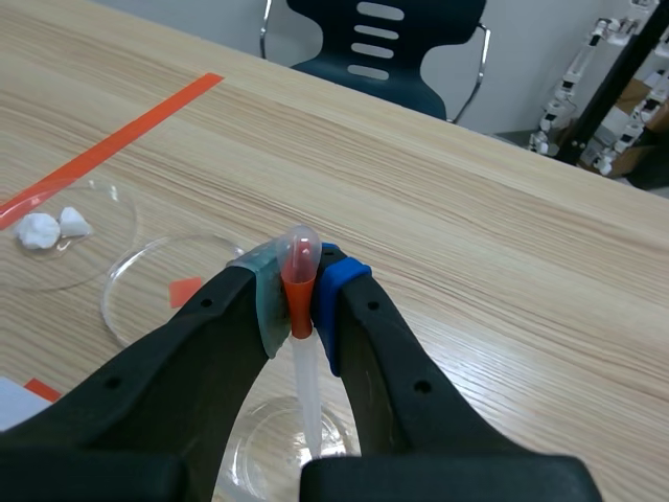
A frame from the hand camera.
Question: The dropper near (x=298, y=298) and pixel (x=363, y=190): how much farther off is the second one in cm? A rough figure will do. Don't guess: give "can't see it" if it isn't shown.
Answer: 23 centimetres

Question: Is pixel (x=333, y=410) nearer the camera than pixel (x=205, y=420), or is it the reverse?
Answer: pixel (x=205, y=420)

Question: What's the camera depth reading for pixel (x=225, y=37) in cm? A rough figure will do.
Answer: 109 centimetres

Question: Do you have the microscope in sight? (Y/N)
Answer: N

